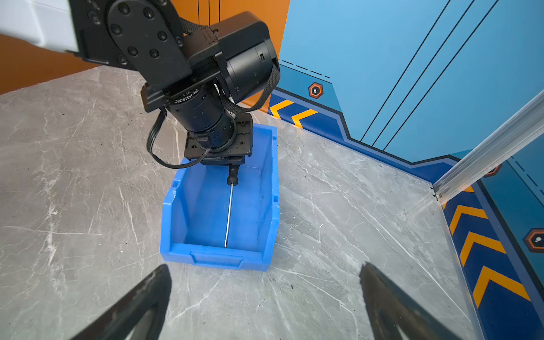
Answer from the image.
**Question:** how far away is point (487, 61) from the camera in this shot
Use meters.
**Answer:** 0.406 m

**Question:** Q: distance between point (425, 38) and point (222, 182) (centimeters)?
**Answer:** 54.1 cm

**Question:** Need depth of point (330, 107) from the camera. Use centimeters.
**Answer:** 58.9 cm

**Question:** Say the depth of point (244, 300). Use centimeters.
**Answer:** 28.5 cm

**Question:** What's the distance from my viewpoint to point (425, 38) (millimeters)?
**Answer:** 424 mm

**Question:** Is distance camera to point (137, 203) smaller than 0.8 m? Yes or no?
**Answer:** yes

